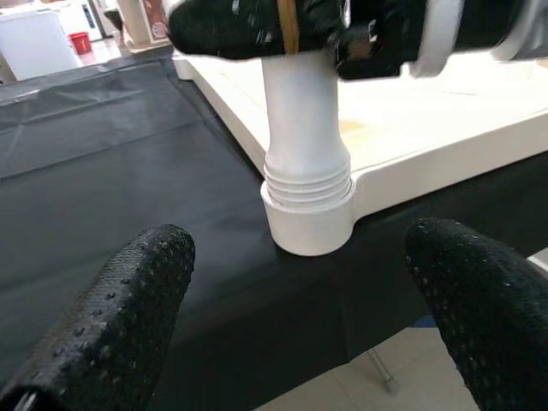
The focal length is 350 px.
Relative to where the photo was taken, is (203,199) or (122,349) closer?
(122,349)

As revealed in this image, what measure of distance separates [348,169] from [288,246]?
0.055 meters

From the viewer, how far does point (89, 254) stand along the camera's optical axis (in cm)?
24.6

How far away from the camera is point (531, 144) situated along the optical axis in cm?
22.7

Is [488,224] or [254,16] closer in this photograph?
[254,16]

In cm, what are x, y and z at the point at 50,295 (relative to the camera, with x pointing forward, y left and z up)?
(21.8, 14.2, -5.7)

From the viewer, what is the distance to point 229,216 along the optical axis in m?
0.251

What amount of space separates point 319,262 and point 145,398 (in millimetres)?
140

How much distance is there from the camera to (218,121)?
40.6 centimetres

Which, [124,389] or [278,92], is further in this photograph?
[278,92]

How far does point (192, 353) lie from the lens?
0.181 metres

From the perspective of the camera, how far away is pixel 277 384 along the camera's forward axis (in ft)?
0.678

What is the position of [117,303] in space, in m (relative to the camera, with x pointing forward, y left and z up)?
(0.063, 0.029, -0.018)

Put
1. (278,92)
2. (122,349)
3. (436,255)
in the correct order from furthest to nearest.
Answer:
(278,92) > (436,255) > (122,349)

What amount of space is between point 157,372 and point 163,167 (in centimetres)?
27.9

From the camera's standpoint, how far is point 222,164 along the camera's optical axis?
31.9cm

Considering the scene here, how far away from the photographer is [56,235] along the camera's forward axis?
0.884ft

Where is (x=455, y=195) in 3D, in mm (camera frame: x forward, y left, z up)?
(220, -114, 6)

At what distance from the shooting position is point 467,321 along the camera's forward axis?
0.074 metres

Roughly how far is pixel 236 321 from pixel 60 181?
26.2 cm

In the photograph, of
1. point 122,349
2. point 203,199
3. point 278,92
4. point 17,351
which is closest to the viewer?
point 122,349

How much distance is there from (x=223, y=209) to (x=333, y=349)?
0.402 feet
